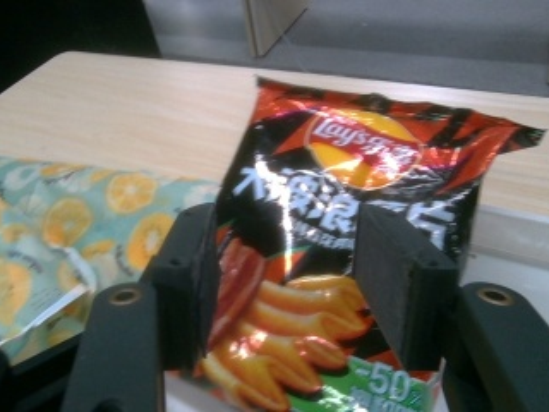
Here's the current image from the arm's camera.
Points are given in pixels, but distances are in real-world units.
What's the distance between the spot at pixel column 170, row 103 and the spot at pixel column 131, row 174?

around 13.8 cm

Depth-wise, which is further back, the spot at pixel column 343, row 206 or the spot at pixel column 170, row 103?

the spot at pixel column 170, row 103

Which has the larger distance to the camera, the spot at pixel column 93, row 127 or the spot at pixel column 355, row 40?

the spot at pixel column 355, row 40

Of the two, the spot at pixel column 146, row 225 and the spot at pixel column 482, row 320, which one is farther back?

the spot at pixel column 146, row 225

